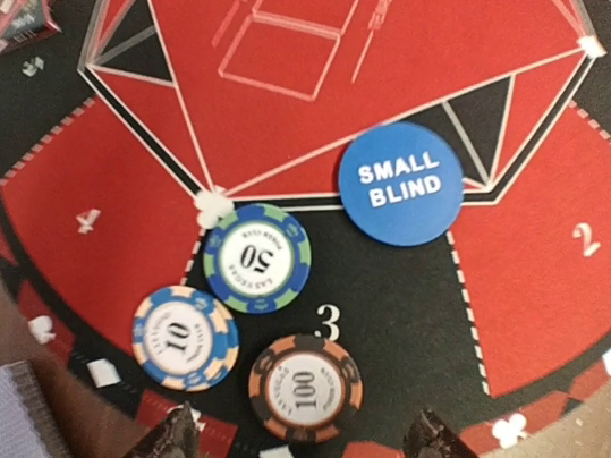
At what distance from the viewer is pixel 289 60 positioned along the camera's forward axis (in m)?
0.157

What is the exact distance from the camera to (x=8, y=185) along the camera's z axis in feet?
0.534

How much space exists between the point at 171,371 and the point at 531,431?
0.149 metres

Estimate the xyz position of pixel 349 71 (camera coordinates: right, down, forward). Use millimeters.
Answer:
(19, -67, 154)

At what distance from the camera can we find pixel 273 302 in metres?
0.135

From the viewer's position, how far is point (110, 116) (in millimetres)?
161

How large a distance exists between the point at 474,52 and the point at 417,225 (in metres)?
0.088

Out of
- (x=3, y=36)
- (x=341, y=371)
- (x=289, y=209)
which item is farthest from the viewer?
(x=3, y=36)

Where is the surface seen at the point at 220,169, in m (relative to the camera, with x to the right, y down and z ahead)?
(-0.035, -0.024, 0.152)

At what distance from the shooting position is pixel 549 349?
129 millimetres

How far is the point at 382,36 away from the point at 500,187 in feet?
0.274

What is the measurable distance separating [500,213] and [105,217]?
0.167m

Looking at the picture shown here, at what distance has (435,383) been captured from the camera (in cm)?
13.2

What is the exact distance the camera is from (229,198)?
0.149 m

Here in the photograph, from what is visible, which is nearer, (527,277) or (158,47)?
(527,277)

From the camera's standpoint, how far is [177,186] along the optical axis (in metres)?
0.152

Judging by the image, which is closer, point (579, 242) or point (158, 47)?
point (579, 242)

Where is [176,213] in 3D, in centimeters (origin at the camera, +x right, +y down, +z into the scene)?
(-5.3, -0.6, 15.1)

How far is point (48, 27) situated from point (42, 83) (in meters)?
0.041

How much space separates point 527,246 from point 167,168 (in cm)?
15.3

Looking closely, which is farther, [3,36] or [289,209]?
[3,36]

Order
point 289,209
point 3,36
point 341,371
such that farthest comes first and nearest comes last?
1. point 3,36
2. point 289,209
3. point 341,371

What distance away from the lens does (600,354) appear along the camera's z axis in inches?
4.95
